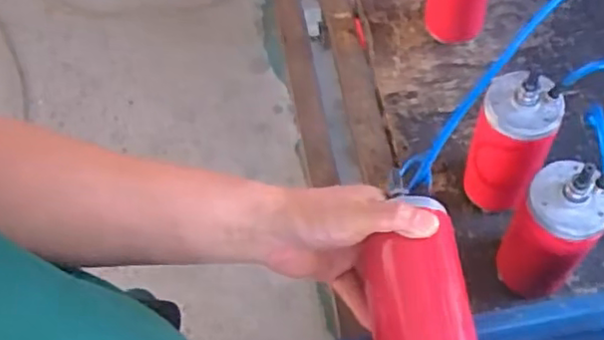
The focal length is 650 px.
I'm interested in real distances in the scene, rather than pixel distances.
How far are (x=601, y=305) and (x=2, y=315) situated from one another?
17.48 inches

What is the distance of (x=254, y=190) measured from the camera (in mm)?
509

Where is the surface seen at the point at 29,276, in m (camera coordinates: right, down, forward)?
(-0.126, 0.050, 0.315)

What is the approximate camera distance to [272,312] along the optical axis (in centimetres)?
144.7

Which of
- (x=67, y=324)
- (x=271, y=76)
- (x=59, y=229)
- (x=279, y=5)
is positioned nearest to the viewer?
(x=67, y=324)

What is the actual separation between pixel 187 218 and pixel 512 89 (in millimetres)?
317

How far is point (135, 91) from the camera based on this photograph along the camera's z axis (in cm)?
182.0

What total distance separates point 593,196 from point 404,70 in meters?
0.360

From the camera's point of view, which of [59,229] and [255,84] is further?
[255,84]

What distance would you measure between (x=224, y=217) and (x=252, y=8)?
1505mm

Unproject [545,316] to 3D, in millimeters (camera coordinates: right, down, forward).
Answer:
(204, 122, 517)

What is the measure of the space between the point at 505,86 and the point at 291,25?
389mm

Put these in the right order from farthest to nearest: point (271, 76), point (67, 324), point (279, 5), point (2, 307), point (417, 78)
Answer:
point (271, 76), point (279, 5), point (417, 78), point (67, 324), point (2, 307)

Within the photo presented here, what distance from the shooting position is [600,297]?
520 millimetres

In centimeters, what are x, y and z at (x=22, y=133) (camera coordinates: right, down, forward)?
(-19.1, -2.5, 47.1)

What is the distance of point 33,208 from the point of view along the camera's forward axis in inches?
17.98

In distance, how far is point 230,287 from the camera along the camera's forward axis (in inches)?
58.54

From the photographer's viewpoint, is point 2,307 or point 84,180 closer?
point 2,307

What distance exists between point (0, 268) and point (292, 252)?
25.1 cm

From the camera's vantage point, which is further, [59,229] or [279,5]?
[279,5]

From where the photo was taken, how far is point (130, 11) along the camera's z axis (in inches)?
74.68

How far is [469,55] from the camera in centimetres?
83.6

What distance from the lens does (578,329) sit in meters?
0.557
